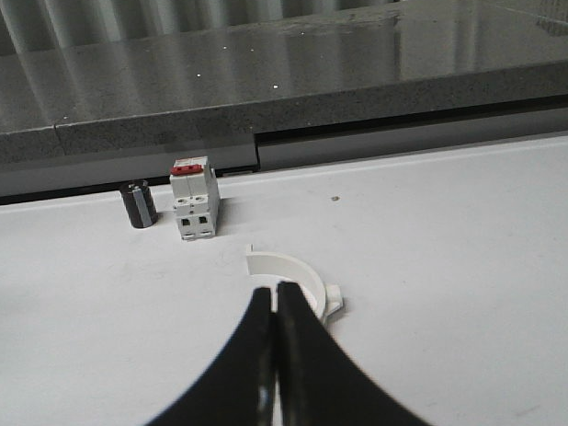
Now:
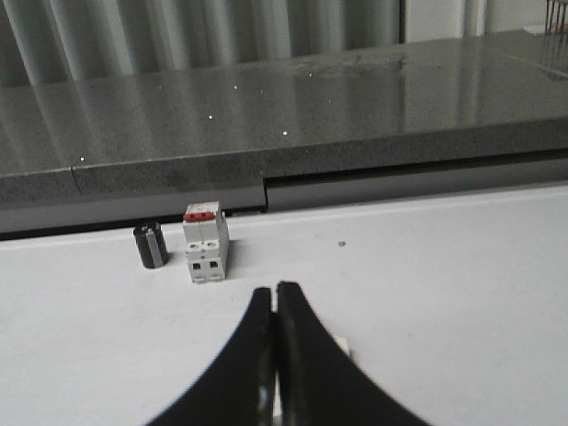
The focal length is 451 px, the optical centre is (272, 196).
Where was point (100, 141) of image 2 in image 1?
[84, 101]
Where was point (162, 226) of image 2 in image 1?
[150, 187]
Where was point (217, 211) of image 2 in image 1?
[205, 165]
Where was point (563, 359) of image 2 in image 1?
[563, 300]
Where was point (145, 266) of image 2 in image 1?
[133, 225]
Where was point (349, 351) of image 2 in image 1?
[342, 299]
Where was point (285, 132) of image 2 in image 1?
[275, 86]
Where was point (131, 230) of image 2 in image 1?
[119, 191]
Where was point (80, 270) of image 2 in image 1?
[67, 230]
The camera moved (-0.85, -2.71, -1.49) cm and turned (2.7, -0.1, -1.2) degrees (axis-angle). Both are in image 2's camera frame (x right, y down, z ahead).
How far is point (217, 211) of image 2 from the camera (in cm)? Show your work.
In image 1: (205, 165)
Lens distortion: small
Corrected for the turn = (205, 165) rotated by (-2.7, 0.1, 1.2) degrees = (206, 185)
Disparity in y = 185 − 211 = -26 px
Pixels from centre = 185 − 196 = -11 px
Depth = (focal length × move down − pixels from centre × move ahead) ÷ disparity = (451 × (-2.71) − (-11) × (-1.49)) ÷ (-26) = (-1222.21 − 16.39) ÷ (-26) = -1238.6 ÷ (-26) = 47.6 cm
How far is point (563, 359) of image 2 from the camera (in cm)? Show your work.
In image 1: (563, 300)
Lens distortion: small
Corrected for the turn = (563, 300) rotated by (-2.7, 0.1, 1.2) degrees = (565, 329)
Disparity in y = 329 − 359 = -30 px
Pixels from centre = 329 − 196 = 133 px
Depth = (focal length × move down − pixels from centre × move ahead) ÷ disparity = (451 × (-2.71) − 133 × (-1.49)) ÷ (-30) = (-1222.21 − (-198.17)) ÷ (-30) = -1024.04 ÷ (-30) = 34.1 cm
